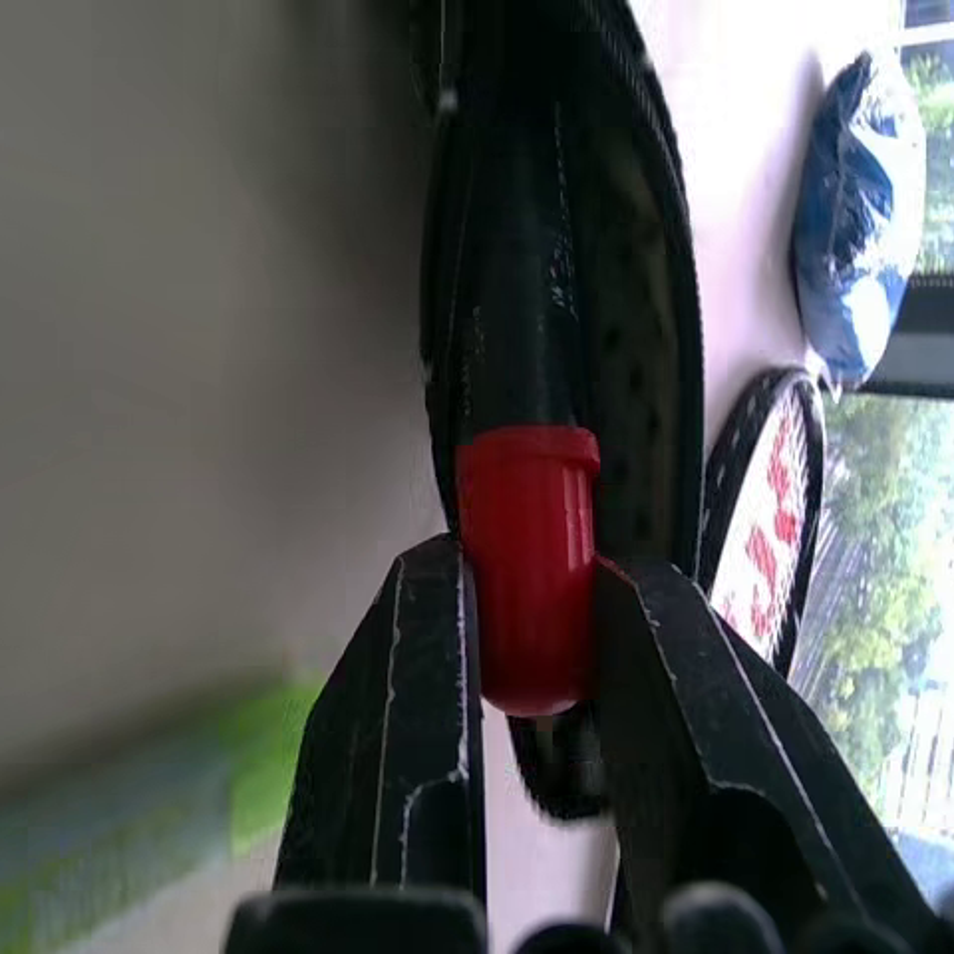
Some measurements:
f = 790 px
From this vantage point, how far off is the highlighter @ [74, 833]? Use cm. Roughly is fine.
11cm
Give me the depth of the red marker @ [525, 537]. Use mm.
92mm
